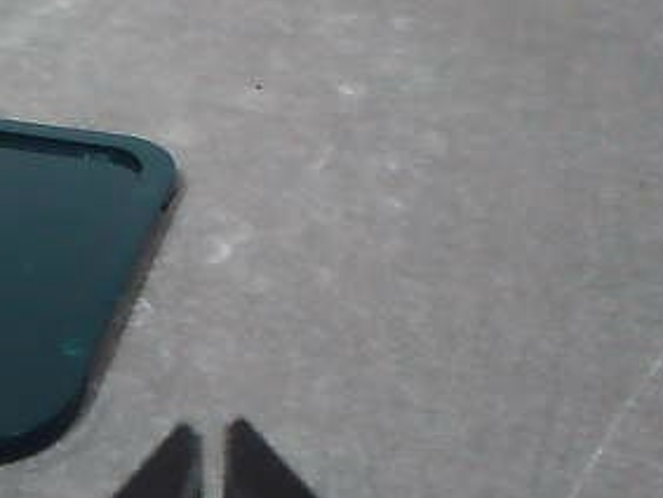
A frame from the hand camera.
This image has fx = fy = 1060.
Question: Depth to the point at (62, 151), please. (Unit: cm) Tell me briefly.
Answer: I'd estimate 38.9 cm.

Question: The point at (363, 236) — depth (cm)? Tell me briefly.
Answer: Depth: 37.6 cm.

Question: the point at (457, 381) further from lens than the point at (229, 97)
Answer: No

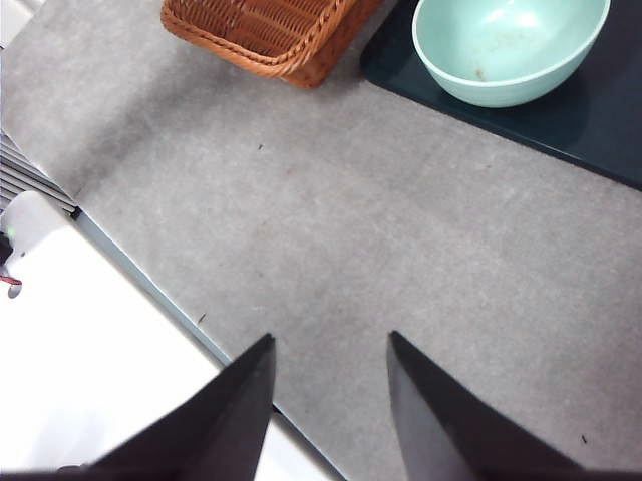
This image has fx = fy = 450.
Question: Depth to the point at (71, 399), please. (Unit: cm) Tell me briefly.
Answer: I'd estimate 38.3 cm.

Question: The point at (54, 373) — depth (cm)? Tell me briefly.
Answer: Depth: 40.0 cm.

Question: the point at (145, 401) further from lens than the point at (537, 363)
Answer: Yes

